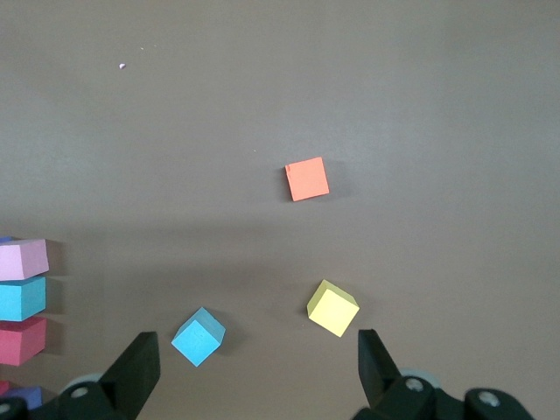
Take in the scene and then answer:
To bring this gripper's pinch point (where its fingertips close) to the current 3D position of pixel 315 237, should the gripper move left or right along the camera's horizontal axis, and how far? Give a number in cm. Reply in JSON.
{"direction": "right", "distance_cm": 7.1}

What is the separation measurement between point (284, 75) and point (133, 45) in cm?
26.8

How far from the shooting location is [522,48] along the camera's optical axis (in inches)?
22.79

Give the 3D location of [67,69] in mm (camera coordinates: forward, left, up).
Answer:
(587, 375, 249)

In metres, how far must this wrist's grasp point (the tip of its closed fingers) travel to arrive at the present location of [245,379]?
0.54

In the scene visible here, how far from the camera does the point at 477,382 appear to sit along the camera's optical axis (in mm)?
628

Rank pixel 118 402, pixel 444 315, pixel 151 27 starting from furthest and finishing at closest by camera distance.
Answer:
pixel 444 315 → pixel 151 27 → pixel 118 402

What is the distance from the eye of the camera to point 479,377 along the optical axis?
2.057 feet

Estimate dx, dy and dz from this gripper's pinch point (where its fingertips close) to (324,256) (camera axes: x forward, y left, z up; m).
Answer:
(0.448, -0.087, -0.022)

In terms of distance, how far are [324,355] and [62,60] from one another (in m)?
0.71

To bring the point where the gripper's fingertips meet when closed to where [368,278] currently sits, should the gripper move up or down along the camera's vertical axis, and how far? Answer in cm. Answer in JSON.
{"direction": "down", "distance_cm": 6.2}

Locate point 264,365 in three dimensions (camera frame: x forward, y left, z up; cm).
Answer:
(62.9, 3.2, -28.7)

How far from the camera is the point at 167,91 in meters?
0.59

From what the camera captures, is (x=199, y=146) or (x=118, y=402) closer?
(x=118, y=402)

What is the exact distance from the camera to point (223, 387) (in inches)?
24.93

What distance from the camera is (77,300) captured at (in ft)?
2.04

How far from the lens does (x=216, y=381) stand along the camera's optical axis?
63.2 cm

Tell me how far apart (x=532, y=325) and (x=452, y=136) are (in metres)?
0.38

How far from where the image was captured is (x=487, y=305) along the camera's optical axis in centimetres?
61.6

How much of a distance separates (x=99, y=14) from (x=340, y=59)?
425mm

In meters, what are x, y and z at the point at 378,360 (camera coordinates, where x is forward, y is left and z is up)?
(0.121, -0.035, -0.053)

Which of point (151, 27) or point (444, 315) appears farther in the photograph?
point (444, 315)

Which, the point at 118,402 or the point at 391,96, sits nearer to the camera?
the point at 118,402

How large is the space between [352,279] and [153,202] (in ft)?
1.26

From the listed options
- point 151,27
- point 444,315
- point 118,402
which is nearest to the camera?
point 118,402

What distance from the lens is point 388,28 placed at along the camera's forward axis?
1.898 feet

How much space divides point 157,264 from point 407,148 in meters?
0.49
